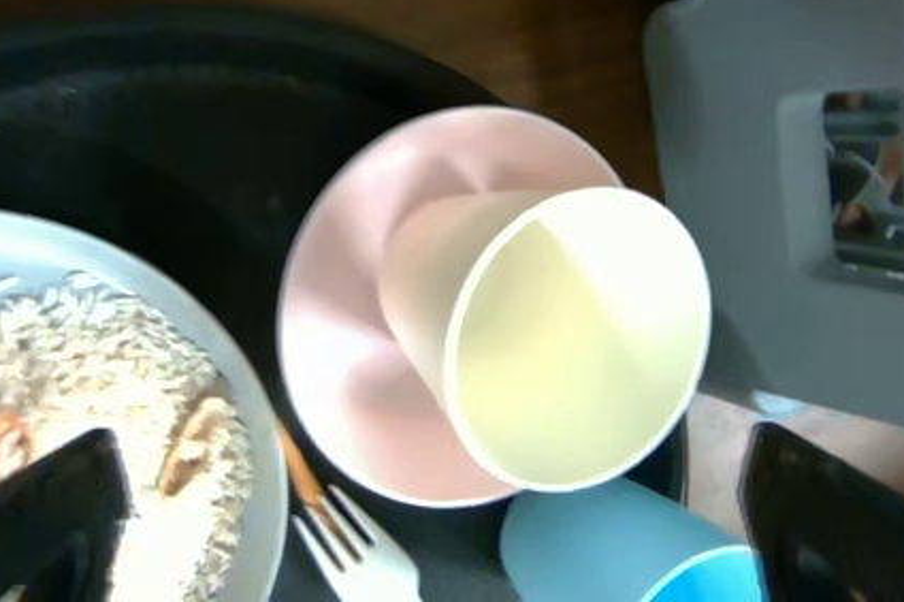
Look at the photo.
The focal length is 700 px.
Question: Measure the gap from the fingertips to the cup at (576, 336).
[A] 0.304 m
[B] 0.118 m
[C] 0.190 m
Answer: [B]

